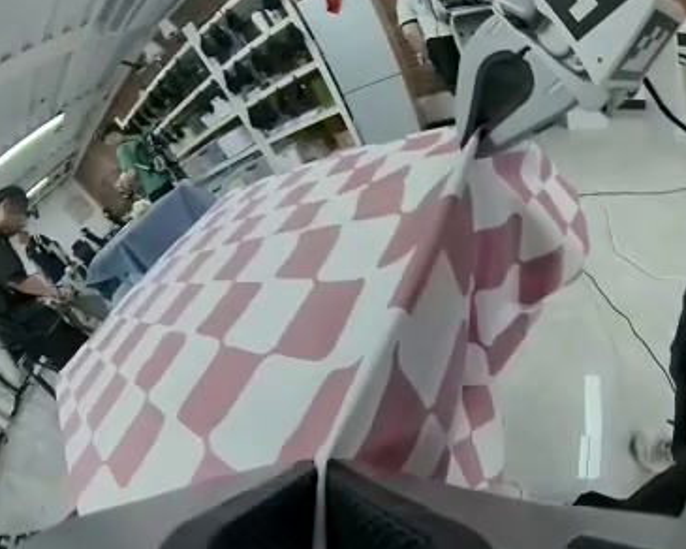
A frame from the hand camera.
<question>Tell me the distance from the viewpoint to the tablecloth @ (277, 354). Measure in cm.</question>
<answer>18 cm.</answer>
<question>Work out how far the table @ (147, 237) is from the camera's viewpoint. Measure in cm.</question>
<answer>143 cm.</answer>
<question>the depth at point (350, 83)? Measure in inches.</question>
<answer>87 in.</answer>
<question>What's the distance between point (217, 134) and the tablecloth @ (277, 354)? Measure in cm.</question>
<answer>363 cm.</answer>
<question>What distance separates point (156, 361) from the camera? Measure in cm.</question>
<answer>30 cm.</answer>
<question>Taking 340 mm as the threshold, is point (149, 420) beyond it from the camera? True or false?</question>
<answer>False.</answer>
